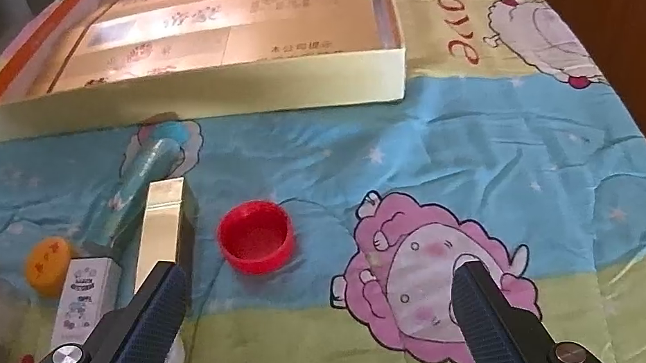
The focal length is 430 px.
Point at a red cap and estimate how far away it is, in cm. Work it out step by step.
Location: (255, 237)
Opposite edges: (221, 249), (291, 225)
Size in the image = sqrt((291 - 221)^2 + (249 - 225)^2) = 74 px
True size ≈ 3.0 cm
Distance from the camera = focal length * true size / size in the image = 430 * 3.0 / 74 = 17.4 cm
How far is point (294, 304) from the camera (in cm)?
15.5
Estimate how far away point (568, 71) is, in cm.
23.5
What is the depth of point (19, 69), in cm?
28.5
